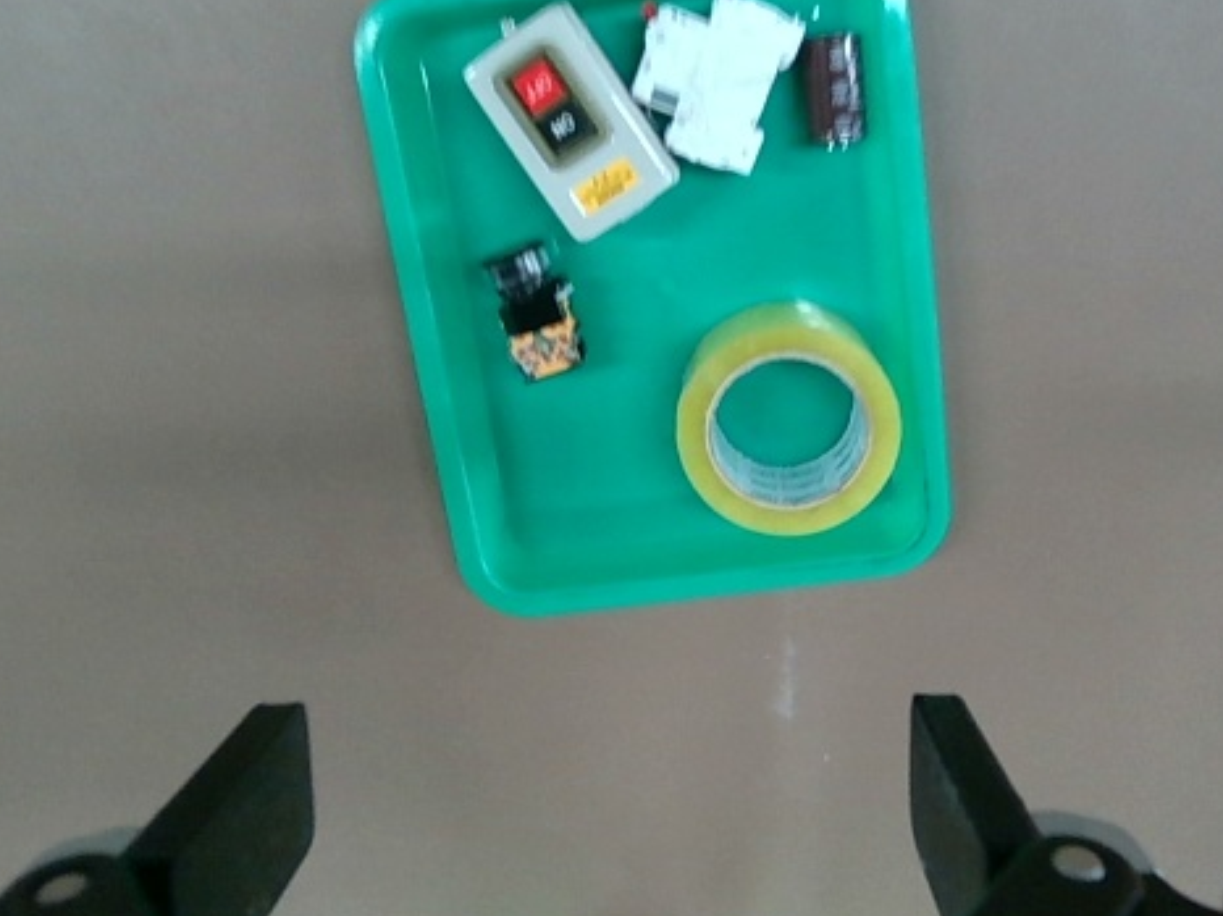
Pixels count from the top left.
[request] Give me the depth of the yellow tape at pixel 796,499. Write numbers in words.
[reply] Fifty-one centimetres
[request] the yellow tape at pixel 796,499, width
Write numbers in words.
[reply] Eleven centimetres
[request] How far is the green tray from me, looking through this camera? Write numbers in words.
[reply] Fifty-seven centimetres
